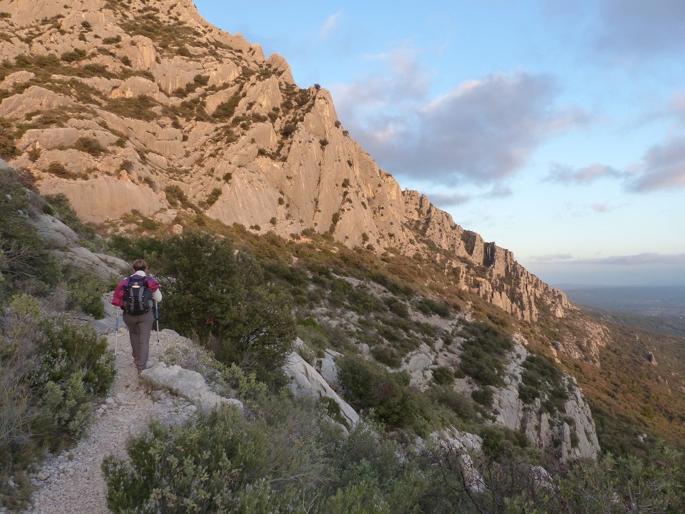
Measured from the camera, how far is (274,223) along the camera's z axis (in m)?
33.9

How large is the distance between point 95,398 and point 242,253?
5441mm

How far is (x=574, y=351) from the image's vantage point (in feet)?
172

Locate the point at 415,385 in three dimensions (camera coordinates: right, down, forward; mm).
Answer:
(4071, 7222, 17656)

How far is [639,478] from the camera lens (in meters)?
3.37

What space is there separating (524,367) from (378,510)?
94.0ft

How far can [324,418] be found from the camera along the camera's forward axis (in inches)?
266

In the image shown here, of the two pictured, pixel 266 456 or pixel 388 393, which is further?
pixel 388 393

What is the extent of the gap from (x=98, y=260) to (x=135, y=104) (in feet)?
100

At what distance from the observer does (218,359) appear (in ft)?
22.8

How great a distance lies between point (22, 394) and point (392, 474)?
515 centimetres

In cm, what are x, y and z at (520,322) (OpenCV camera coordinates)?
(2683, 992, 4738)

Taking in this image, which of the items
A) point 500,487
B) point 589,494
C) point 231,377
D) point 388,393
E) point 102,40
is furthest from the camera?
point 102,40

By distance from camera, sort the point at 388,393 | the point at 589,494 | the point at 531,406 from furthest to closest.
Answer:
1. the point at 531,406
2. the point at 388,393
3. the point at 589,494

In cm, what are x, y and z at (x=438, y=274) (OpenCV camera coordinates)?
(1406, 250, 4609)

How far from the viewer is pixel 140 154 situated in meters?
27.6

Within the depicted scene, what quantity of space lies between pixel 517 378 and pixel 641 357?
61.7 meters

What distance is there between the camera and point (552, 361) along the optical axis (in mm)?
30641

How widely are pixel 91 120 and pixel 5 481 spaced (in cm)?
3074

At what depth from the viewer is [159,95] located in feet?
116

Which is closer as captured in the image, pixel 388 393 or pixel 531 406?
pixel 388 393

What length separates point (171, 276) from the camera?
336 inches

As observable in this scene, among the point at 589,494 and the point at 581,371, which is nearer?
the point at 589,494
